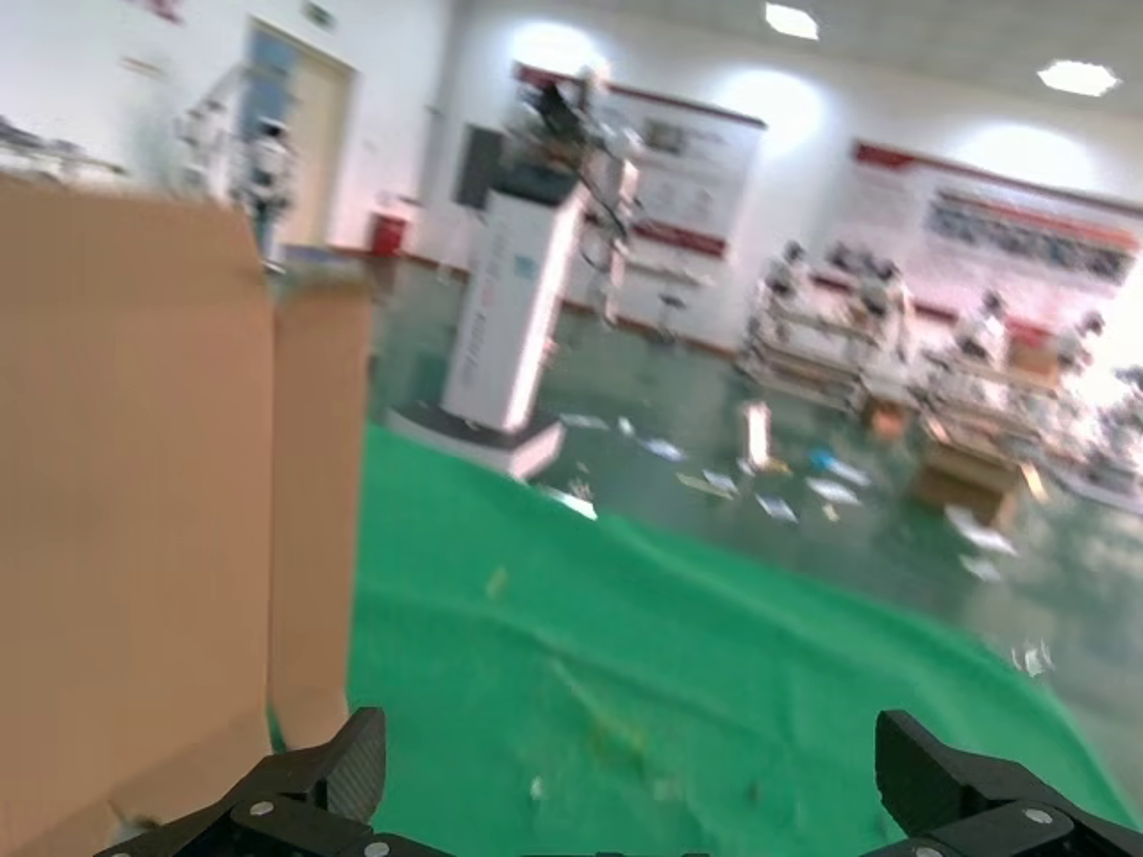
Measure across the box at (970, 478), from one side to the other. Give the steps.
Actual size ≈ 40.4 cm
Edges: (961, 505), (984, 441)
Apparent size = √((984 − 961)² + (505 − 441)²) = 68 px
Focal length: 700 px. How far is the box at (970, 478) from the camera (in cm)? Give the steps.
Distance = focal length × actual size / apparent size = 700 × 40.4 / 68 = 415.9 cm
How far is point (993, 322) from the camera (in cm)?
618.4
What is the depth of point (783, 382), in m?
6.715
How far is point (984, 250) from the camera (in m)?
6.287
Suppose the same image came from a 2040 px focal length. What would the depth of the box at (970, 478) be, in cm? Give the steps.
Distance = focal length × actual size / apparent size = 2040 × 40.4 / 68 = 1212.0 cm
